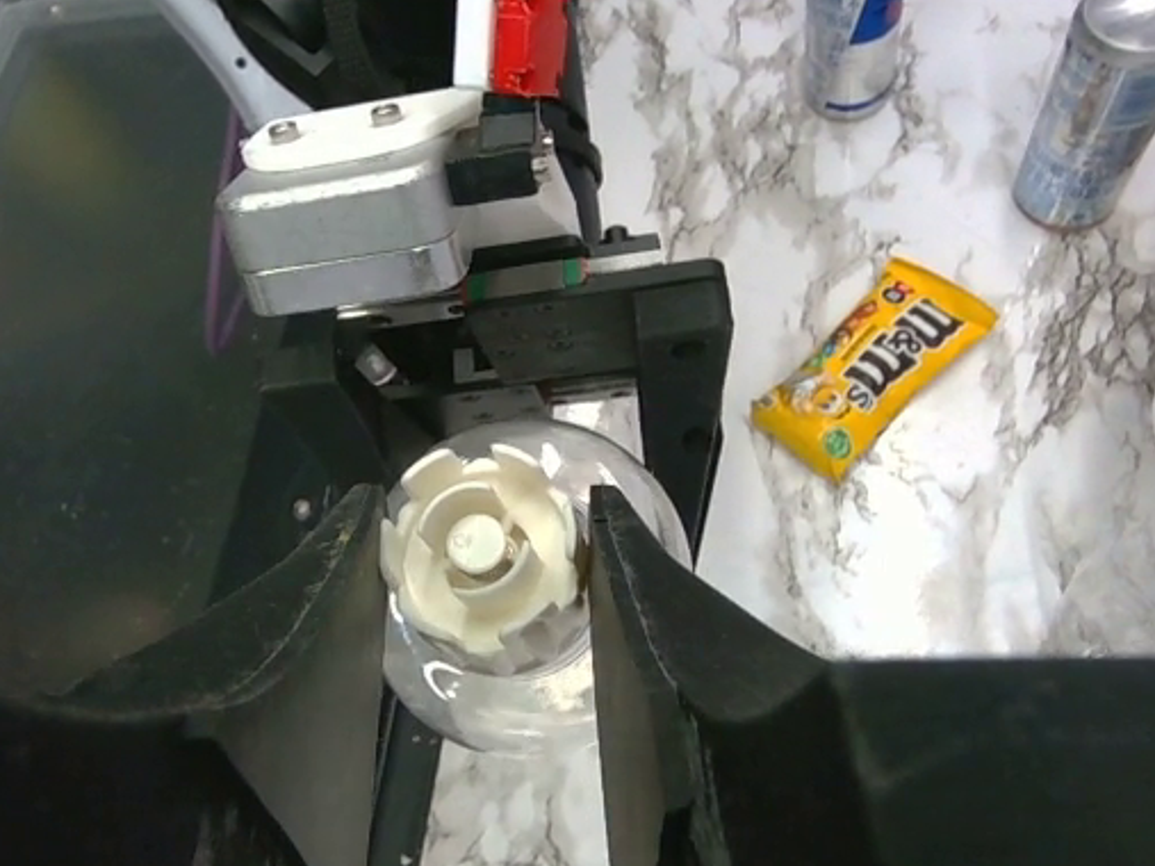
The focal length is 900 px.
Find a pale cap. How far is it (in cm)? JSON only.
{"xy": [481, 529], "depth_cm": 13.4}
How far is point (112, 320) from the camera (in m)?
0.651
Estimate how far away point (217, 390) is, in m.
0.597
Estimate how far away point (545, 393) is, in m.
0.261
